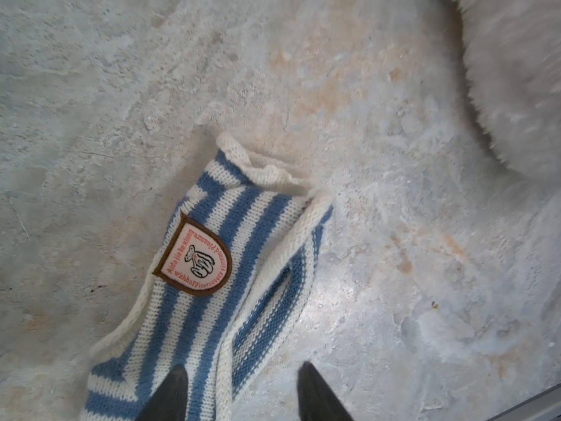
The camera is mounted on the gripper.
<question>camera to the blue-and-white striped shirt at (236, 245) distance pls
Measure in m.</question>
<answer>0.135 metres</answer>
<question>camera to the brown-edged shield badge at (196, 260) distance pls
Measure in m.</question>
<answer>0.127 metres</answer>
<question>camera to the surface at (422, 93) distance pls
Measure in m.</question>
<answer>0.201 metres</answer>
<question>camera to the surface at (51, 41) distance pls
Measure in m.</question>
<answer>0.127 metres</answer>
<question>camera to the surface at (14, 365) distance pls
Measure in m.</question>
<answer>0.116 metres</answer>
